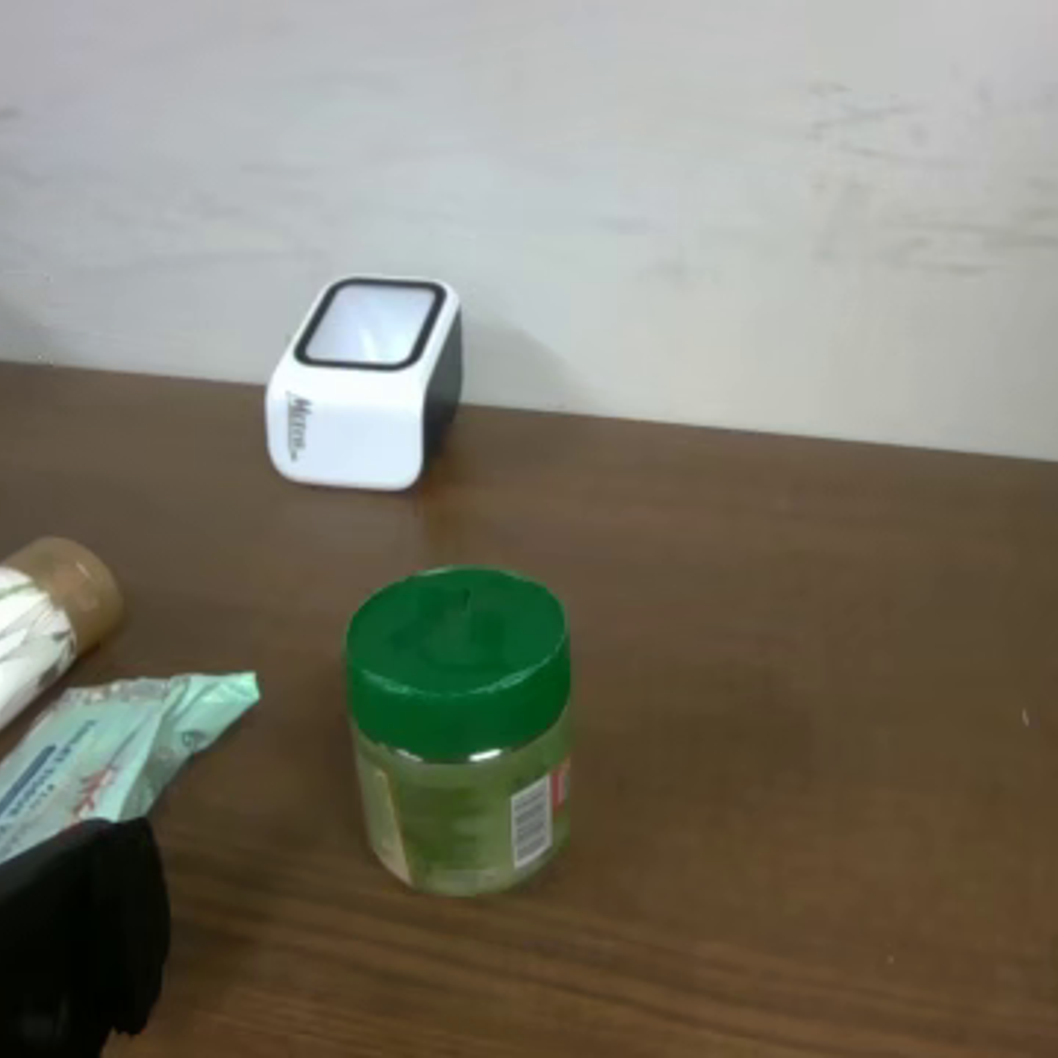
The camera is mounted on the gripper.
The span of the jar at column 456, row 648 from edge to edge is 6 centimeters.
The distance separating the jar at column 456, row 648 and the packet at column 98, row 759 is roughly 12 centimeters.
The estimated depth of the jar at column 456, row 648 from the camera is 28 centimeters.
